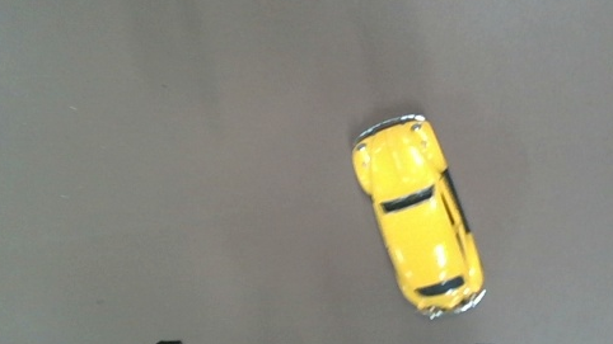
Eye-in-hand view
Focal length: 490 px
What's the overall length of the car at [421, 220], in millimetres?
109 millimetres
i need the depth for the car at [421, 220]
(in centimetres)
24 centimetres
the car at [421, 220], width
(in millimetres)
42 millimetres
